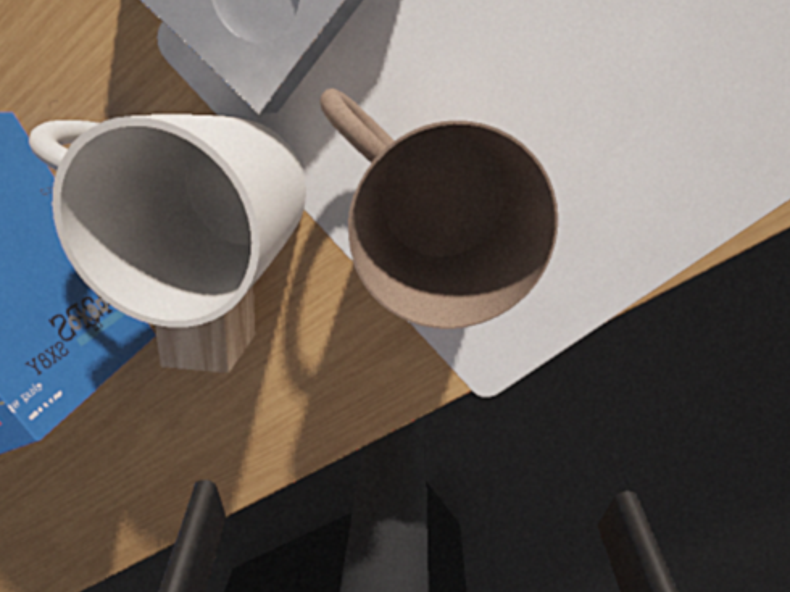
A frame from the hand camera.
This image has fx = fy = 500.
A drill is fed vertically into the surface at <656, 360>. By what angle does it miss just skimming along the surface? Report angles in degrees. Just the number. 90
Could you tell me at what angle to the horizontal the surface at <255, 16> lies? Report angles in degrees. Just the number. 0
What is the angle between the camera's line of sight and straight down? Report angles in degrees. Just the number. 20
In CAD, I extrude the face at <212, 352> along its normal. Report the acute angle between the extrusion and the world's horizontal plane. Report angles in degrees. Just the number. 90
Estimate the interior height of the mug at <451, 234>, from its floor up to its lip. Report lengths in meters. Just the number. 0.088
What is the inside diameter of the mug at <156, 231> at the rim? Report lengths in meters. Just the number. 0.077
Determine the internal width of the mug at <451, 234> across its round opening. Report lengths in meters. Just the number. 0.085
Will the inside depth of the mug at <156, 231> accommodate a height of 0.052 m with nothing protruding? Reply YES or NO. YES
